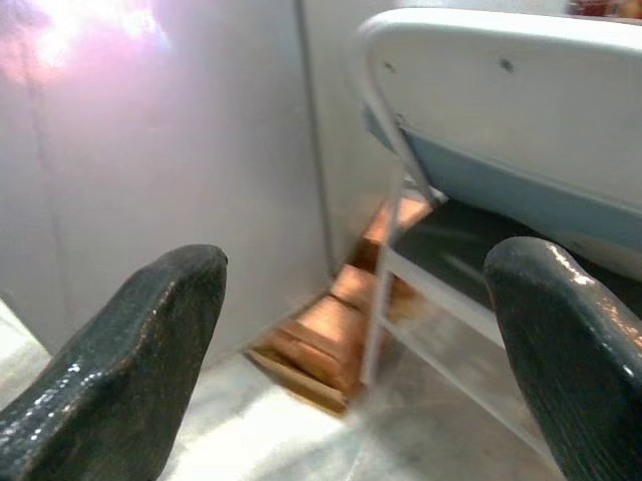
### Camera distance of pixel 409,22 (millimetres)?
357 mm

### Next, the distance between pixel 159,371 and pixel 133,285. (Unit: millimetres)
17 mm

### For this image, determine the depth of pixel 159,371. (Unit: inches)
2.7 in

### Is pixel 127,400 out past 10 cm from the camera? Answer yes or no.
no

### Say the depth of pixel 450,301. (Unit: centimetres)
54.5 cm

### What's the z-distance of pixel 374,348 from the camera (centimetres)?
80.0 cm

